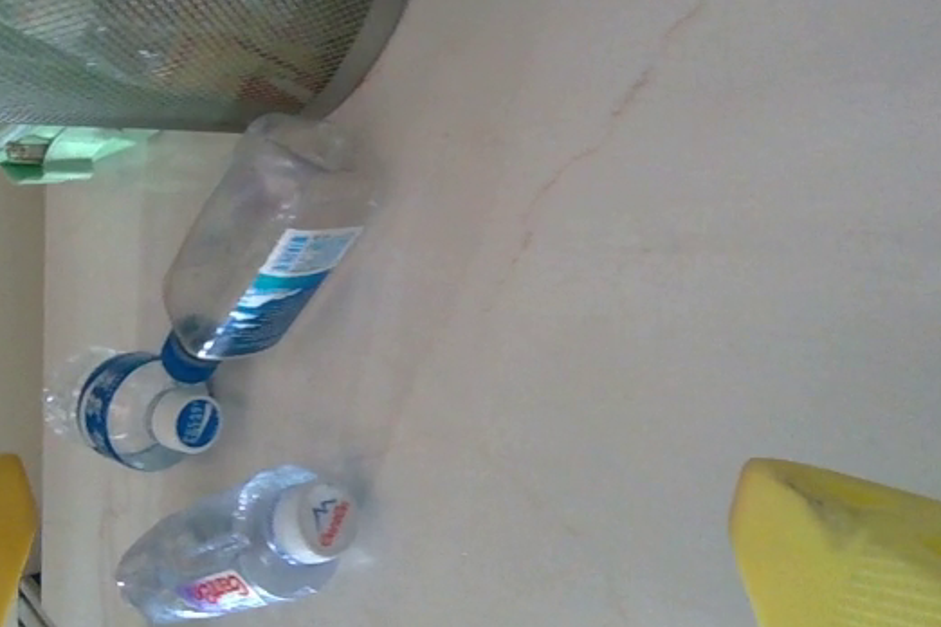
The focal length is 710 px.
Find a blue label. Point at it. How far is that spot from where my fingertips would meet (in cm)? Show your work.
Where the fingertips would meet: pixel (381, 491), depth ~ 9.4 cm
Blue label: pixel (100, 390), depth ~ 38.6 cm
Forward = object depth - fingertip depth = 38.6 - 9.4 = 29.2 cm
Right of the fingertips ~ -15.0 cm
Down from the fingertips ~ 5.0 cm
Total distance = sqrt(forward**2 + right**2 + down**2) = sqrt(29.2**2 + (-15.0)**2 + 5.0**2) = 33.2 cm
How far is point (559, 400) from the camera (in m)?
0.236
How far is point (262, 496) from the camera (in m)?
0.297
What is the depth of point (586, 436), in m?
0.228
